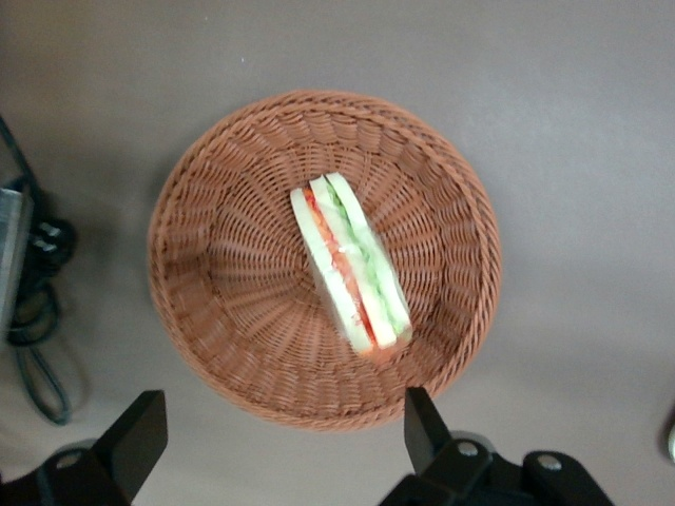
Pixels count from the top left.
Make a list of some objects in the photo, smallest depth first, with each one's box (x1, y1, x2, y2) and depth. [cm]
wrapped sandwich: [290, 173, 412, 363]; 28.0 cm
brown wicker basket: [149, 91, 501, 430]; 39.1 cm

